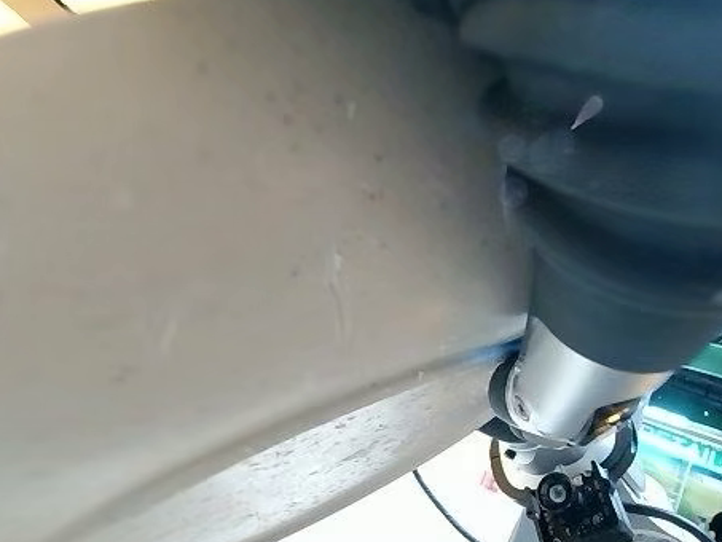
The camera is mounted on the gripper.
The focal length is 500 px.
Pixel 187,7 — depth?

I'd estimate 0.063 m.

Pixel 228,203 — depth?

I'd estimate 0.073 m.

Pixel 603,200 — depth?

I'd estimate 0.066 m.

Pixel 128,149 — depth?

I'd estimate 0.080 m.

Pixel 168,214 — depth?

I'd estimate 0.072 m.

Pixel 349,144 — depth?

I'd estimate 0.073 m.

